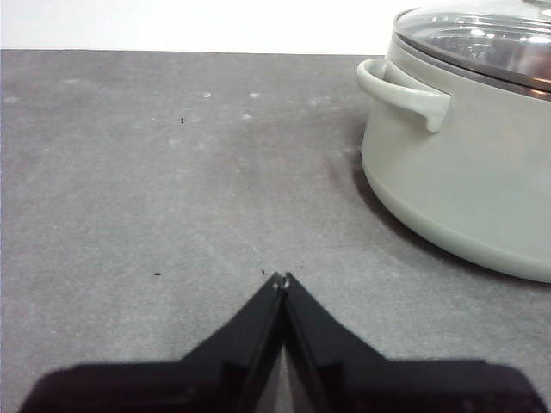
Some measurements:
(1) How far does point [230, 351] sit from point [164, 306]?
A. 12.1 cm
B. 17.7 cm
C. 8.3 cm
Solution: B.
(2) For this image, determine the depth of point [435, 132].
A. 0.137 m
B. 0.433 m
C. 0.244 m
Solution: C.
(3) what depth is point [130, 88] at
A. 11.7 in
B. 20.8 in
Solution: B.
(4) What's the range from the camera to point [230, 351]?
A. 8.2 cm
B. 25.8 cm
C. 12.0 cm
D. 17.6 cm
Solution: A.
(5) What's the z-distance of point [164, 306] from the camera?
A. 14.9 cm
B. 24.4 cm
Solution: B.
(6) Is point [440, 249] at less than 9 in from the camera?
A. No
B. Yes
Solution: A.
